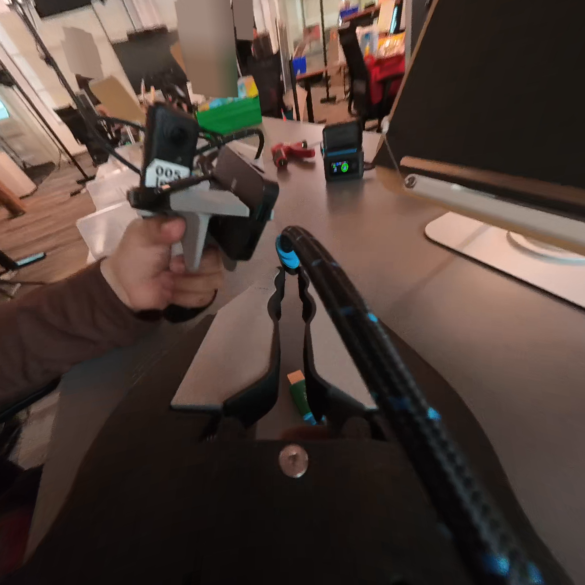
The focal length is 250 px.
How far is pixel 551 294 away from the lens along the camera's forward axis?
22.8 centimetres

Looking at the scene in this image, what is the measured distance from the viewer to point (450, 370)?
0.197 metres

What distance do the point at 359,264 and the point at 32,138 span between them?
7.267 m

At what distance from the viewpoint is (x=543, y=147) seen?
169 millimetres

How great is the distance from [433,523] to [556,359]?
23.1cm

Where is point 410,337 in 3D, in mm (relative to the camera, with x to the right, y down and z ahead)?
(108, 41, 224)

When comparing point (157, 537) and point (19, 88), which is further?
point (19, 88)

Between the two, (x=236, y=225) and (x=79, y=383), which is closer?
(x=236, y=225)

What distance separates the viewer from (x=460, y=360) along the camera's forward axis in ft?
0.658

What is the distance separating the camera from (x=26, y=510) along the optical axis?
287 millimetres

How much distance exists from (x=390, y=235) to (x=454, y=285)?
11.5 cm

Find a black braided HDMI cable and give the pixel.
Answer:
[364, 323]

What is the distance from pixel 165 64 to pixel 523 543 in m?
6.742

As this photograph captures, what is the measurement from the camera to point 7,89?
164.33 inches

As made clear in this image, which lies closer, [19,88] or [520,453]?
[520,453]

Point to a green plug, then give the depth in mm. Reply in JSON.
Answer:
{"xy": [299, 395], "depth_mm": 197}

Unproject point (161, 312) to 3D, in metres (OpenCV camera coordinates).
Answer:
(-0.151, 0.023, 0.282)

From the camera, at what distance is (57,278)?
6.840 ft

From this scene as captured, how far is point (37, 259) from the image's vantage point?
2.377 metres
